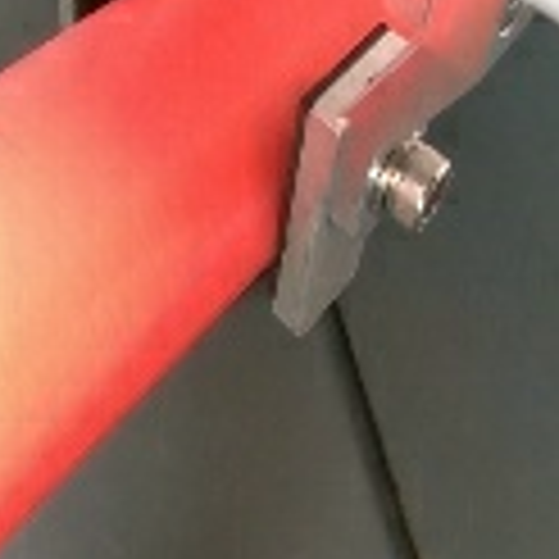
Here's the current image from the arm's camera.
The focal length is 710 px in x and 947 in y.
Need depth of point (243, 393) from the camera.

~32.4 cm

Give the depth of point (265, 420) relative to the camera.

~32.0 cm

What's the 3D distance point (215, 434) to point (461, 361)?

~10.4 cm

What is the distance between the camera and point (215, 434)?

~31.1 cm

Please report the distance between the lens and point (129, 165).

~11.7 cm

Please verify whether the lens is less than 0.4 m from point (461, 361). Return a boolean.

true

